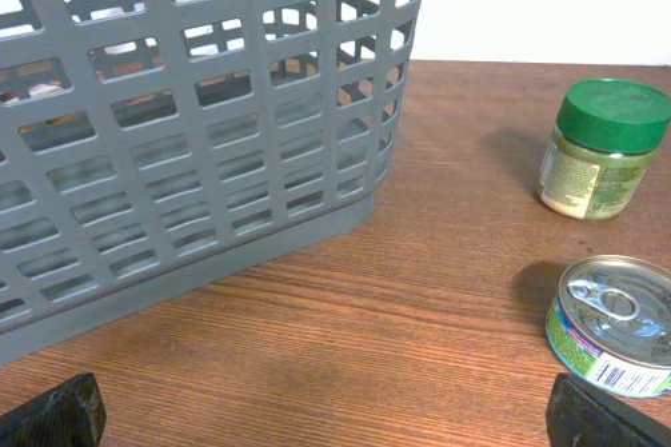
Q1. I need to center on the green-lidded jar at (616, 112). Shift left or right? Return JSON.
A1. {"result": "right"}

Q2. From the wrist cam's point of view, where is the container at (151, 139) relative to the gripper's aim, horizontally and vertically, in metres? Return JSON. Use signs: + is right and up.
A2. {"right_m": -0.084, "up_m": 0.028}

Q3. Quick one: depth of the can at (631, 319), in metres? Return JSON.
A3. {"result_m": 0.230}

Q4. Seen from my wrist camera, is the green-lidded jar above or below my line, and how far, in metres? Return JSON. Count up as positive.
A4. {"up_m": 0.029}

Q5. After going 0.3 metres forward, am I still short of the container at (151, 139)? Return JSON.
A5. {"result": false}

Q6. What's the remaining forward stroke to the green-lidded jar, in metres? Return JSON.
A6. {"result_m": 0.220}

